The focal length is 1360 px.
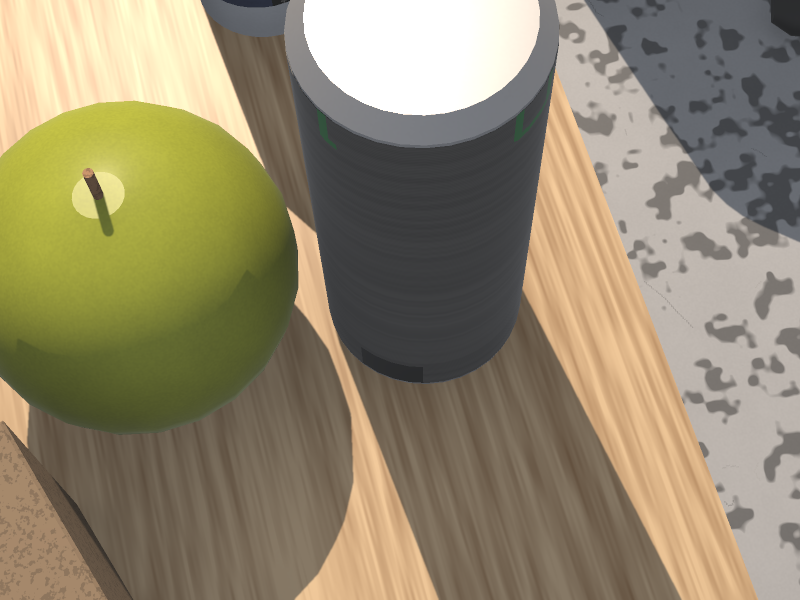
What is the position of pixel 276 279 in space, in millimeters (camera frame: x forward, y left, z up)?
(327, 30, 5)

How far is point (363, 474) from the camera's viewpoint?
14.20 inches

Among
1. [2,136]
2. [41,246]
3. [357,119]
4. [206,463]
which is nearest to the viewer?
[357,119]

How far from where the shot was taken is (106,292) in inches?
11.96

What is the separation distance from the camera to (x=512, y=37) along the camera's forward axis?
25.6 cm

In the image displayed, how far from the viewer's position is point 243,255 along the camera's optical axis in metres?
0.32

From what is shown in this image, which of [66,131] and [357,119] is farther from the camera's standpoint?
[66,131]

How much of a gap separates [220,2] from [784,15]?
0.555 ft

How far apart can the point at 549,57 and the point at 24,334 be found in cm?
13.6

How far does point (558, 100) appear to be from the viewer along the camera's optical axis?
0.41 meters

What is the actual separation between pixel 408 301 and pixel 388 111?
0.08m

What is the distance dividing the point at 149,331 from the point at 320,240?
4.6 centimetres

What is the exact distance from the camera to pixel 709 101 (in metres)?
0.41

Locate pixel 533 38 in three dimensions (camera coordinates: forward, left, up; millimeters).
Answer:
(256, -25, 49)

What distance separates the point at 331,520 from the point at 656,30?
181 millimetres

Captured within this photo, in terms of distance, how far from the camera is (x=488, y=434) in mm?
364

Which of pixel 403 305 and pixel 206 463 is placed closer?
pixel 403 305

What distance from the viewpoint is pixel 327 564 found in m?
0.35

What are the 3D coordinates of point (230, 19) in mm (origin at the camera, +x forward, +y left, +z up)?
(413, 51, 85)

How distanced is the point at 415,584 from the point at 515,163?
0.13 m

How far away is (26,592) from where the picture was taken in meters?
0.28

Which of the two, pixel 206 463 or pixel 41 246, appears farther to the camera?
pixel 206 463

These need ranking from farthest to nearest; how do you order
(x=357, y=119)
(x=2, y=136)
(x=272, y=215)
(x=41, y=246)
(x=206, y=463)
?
(x=2, y=136) → (x=206, y=463) → (x=272, y=215) → (x=41, y=246) → (x=357, y=119)
